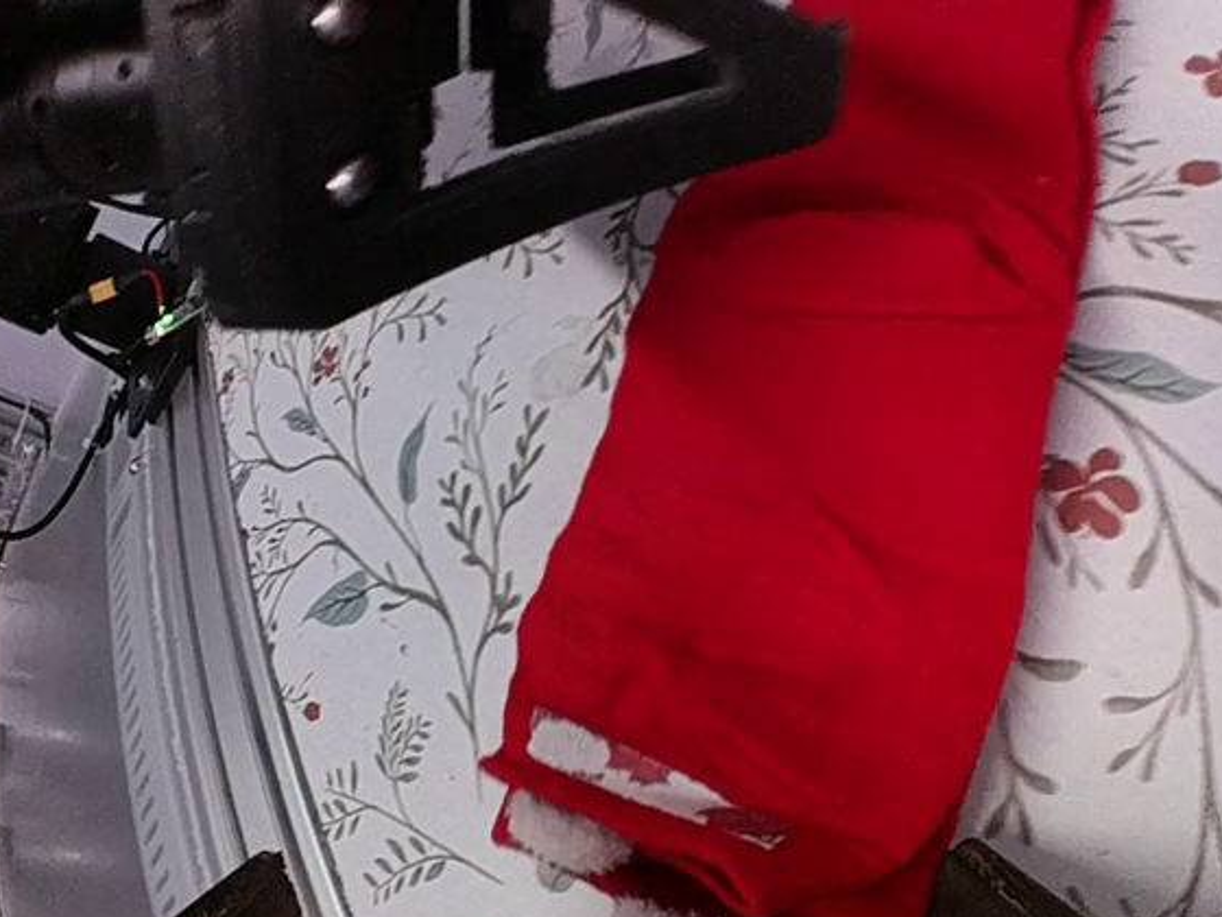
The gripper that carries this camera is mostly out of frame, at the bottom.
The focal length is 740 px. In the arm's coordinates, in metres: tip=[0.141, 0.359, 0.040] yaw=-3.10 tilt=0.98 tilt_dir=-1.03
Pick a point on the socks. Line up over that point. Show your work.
Socks: at (823, 503)
Going straight down, the gripper lands at: (700, 882)
Gap right in the image ~ 0.026 m
Gap up in the image ~ 0.061 m
Image right, in the arm's axes = (cos(yaw), sin(yaw)) = (cos(-3.10), sin(-3.10)) = (-0.999, -0.042)
Image up, in the arm's axes = (-sin(yaw), cos(yaw)) = (0.042, -0.999)
Move = gap right * image right + gap up * image up = 0.026 * (-0.999, -0.042) + 0.061 * (0.042, -0.999) = (-0.023, -0.062) m
Target = tip + move = (0.141, 0.359) + (-0.023, -0.062) = (0.118, 0.297) m
Distance to move = sqrt((-0.023)**2 + (-0.062)**2) = 0.066 m
Lined up to begin with (within 0.02 m)? 0.066 >= 0.02, so no
